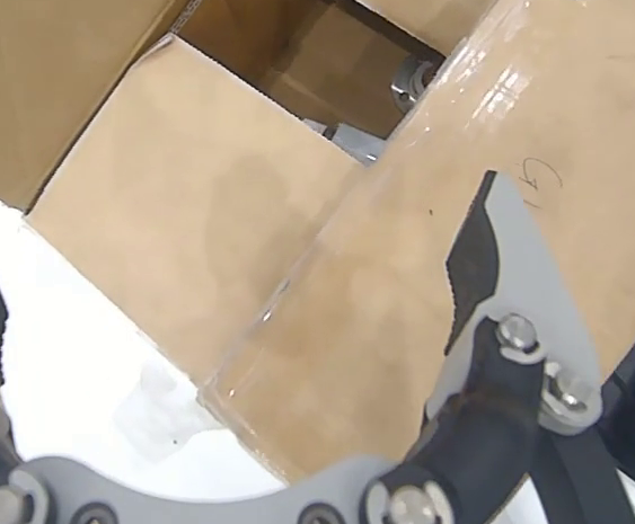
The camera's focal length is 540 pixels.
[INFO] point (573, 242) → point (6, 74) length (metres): 0.238
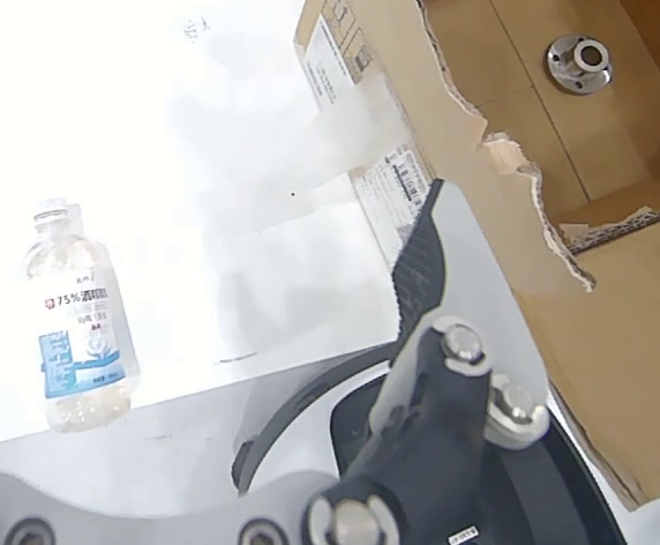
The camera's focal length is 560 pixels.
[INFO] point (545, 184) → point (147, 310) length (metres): 0.346
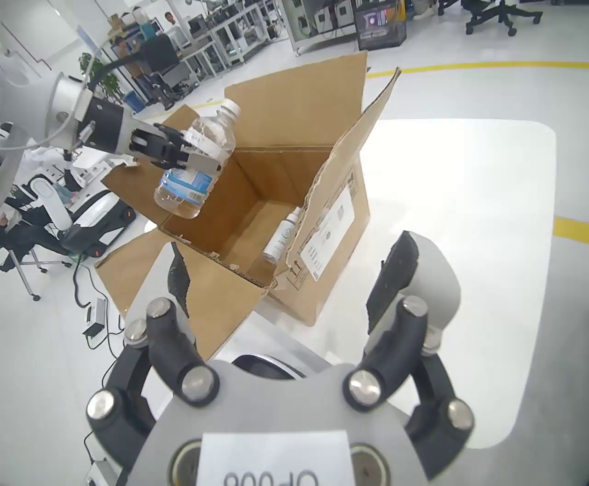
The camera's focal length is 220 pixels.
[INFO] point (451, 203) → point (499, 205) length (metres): 0.081
